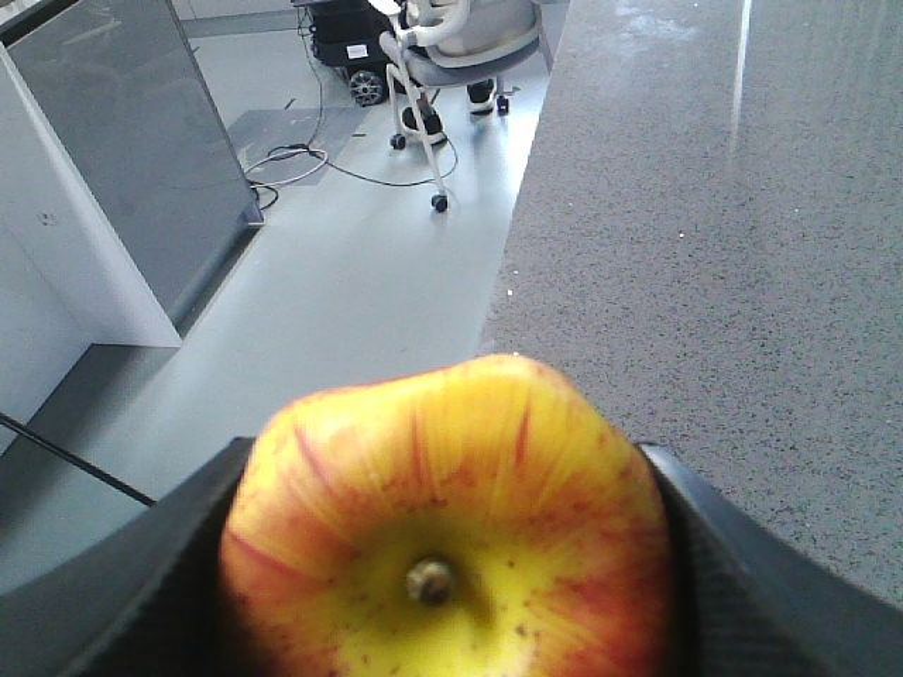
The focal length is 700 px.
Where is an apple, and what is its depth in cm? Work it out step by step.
Pixel: (446, 522)
Opposite edges: (229, 516), (665, 516)
Span in pixels = 665 - 229 = 436 px
Real span ~ 5.9 cm
Depth = focal length * real span / span in pixels = 700 * 5.9 / 436 = 9.5 cm
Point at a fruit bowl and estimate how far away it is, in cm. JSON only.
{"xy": [127, 607], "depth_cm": 7.0}
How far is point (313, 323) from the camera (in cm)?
205.8
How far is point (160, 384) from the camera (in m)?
1.98
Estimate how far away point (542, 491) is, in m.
0.09
